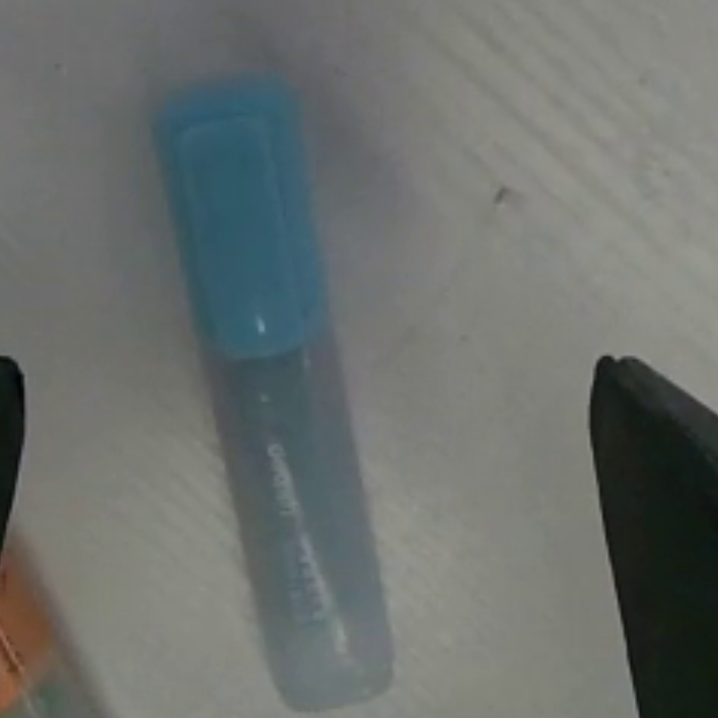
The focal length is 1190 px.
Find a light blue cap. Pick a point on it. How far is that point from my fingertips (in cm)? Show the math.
Where the fingertips would meet: pixel (313, 379), depth ≈ 14.8 cm
Light blue cap: pixel (226, 135), depth ≈ 19.4 cm
Forward = object depth - fingertip depth = 19.4 - 14.8 = 4.6 cm
Right of the fingertips ≈ -1.7 cm
Down from the fingertips ≈ -3.2 cm
Distance = sqrt(forward^2 + right^2 + down^2) = sqrt(4.6^2 + (-1.7)^2 + (-3.2)^2) = 5.9 cm
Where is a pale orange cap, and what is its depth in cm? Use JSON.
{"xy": [16, 637], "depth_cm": 21.1}
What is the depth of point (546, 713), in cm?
23.9
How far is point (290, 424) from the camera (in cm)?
22.0
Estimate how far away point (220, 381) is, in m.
0.217
